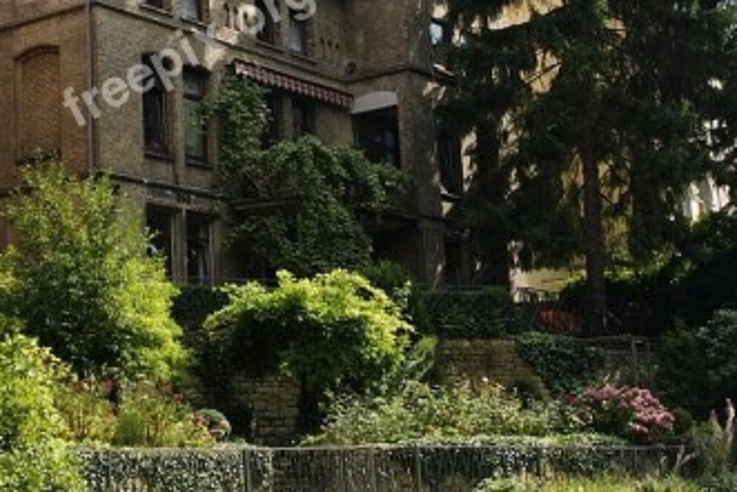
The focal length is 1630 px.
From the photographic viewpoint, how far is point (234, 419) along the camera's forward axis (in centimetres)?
2961

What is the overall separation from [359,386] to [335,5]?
54.6 feet

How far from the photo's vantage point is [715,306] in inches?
1572

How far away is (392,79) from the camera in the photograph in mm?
42074

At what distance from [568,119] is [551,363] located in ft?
20.4

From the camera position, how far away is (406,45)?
42001mm

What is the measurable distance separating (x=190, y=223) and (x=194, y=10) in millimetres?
5230

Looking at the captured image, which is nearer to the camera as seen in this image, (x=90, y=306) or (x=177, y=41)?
(x=90, y=306)

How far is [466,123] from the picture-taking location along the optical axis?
3977cm

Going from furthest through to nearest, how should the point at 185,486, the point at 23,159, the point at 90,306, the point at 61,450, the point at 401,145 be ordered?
the point at 401,145 → the point at 23,159 → the point at 90,306 → the point at 185,486 → the point at 61,450

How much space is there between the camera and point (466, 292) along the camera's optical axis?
36.8 m

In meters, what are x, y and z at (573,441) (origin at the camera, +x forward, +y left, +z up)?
(28.14, -3.41, -3.26)

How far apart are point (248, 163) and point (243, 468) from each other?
17.2 meters

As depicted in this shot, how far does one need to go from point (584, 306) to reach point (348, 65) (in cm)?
866

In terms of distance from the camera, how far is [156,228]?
36137mm

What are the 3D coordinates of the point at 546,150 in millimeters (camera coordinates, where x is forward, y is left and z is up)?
(37992, -4080, 2216)

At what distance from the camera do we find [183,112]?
121 ft

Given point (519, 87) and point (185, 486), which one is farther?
point (519, 87)

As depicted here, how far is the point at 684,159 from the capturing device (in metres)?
37.7

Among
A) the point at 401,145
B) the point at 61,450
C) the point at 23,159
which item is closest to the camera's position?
the point at 61,450

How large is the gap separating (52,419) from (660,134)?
24337 millimetres

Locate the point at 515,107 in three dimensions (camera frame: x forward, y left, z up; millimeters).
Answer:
(39524, -3517, 3324)
